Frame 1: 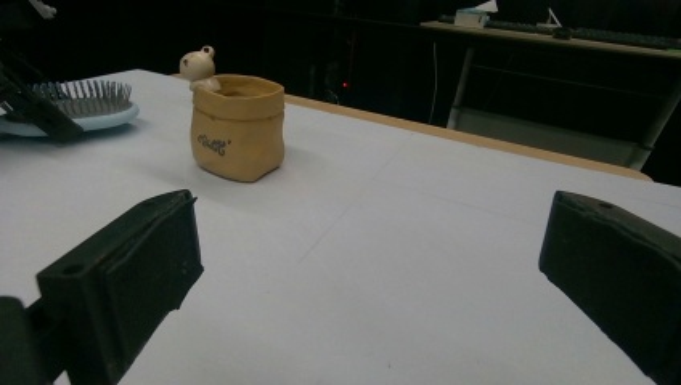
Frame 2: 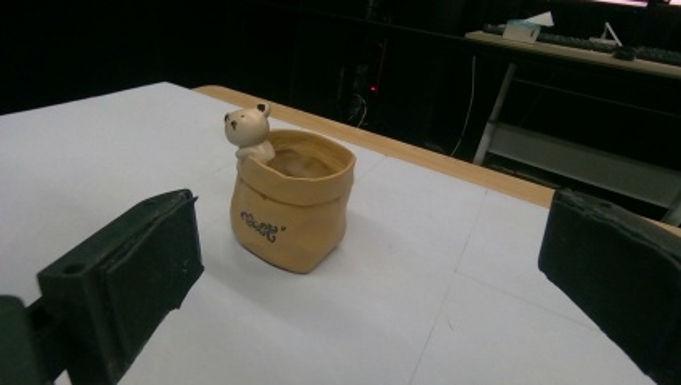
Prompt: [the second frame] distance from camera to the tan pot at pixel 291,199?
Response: I'd estimate 8.3 in.

